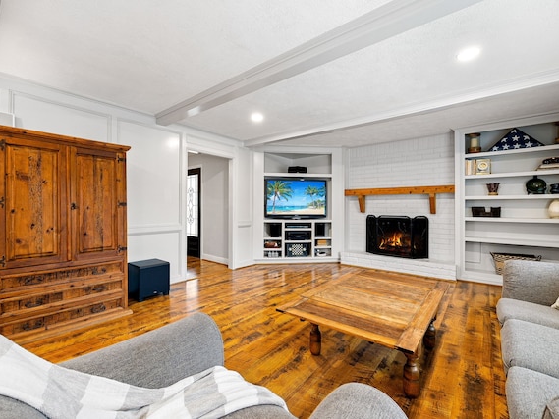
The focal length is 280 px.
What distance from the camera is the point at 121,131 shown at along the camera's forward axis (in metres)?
3.56

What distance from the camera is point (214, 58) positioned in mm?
2378

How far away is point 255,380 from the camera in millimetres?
1843

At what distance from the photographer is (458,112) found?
3.54 m

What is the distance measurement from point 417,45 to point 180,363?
2631 mm

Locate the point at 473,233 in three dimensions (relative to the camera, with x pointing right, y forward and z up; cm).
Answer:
(303, 435, -37)

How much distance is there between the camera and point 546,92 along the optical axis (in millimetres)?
2943

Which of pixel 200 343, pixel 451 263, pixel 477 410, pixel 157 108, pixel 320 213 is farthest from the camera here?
pixel 320 213

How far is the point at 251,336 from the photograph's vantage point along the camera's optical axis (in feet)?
8.07

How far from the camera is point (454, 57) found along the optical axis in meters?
2.34

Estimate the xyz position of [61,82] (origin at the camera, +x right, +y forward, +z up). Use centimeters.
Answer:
(-223, 285, 130)

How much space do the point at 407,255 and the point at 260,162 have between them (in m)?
3.19

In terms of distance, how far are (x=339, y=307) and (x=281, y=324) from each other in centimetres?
85

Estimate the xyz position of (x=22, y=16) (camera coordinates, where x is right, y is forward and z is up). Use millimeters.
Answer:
(-1730, 1868, 1301)

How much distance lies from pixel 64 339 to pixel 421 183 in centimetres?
523

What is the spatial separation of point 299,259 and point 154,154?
3.19 m

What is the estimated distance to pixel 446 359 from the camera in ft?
6.91

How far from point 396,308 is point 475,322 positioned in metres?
1.34

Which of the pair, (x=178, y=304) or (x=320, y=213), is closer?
(x=178, y=304)

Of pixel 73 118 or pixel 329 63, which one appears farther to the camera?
pixel 73 118

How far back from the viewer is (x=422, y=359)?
2114mm

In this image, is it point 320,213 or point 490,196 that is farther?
point 320,213

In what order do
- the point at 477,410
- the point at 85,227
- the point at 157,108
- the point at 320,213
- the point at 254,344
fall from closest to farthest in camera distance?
1. the point at 477,410
2. the point at 254,344
3. the point at 85,227
4. the point at 157,108
5. the point at 320,213
